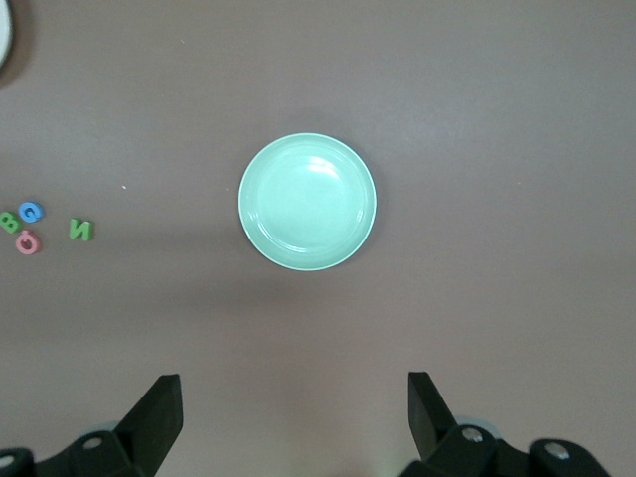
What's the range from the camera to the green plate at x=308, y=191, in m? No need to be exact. 0.57 m
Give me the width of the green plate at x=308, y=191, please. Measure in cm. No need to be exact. 20 cm
